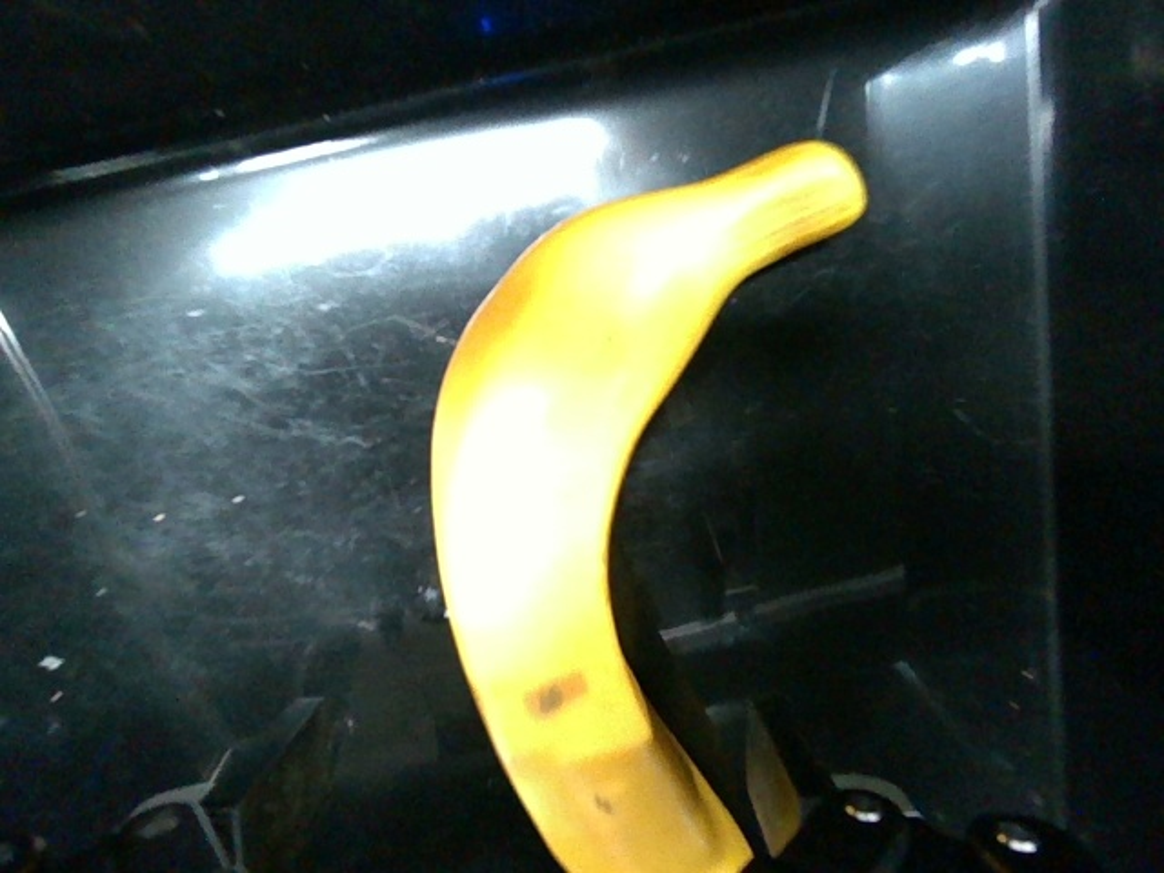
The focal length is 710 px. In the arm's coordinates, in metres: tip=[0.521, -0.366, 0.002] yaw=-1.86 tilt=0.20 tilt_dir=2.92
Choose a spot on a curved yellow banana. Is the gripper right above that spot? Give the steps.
Curved yellow banana: pixel (546, 546)
Going straight down, the gripper lands at: (543, 710)
Error right in the image ≈ 0.003 m
Error up in the image ≈ 0.052 m
Image right, in the arm's axes = (cos(yaw), sin(yaw)) = (cos(-1.86), sin(-1.86)) = (-0.285, -0.958)
Image up, in the arm's axes = (-sin(yaw), cos(yaw)) = (0.958, -0.285)
Move = error right * image right + error up * image up = 0.003 * (-0.285, -0.958) + 0.052 * (0.958, -0.285) = (0.049, -0.018) m
Target = tip + move = (0.521, -0.366) + (0.049, -0.018) = (0.570, -0.384) m
Distance to move = sqrt(0.049^2 + (-0.018)^2) = 0.052 m
Lined up (within 0.02 m)? 0.052 >= 0.02, so no
